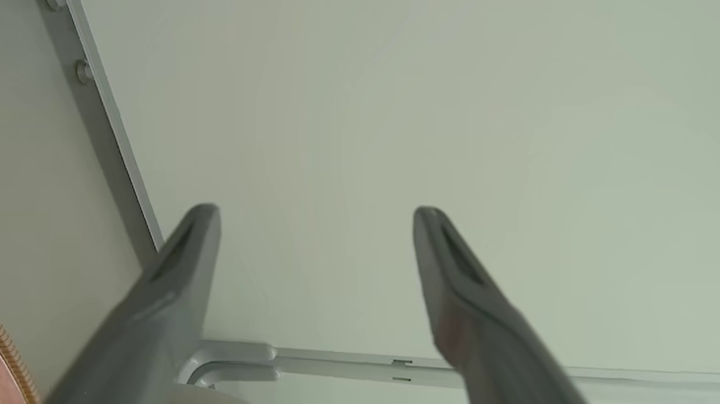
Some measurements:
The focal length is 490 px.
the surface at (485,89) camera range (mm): 605
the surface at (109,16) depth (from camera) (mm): 575
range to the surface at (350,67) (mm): 600
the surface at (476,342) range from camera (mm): 79
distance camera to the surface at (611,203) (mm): 683
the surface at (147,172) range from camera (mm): 714
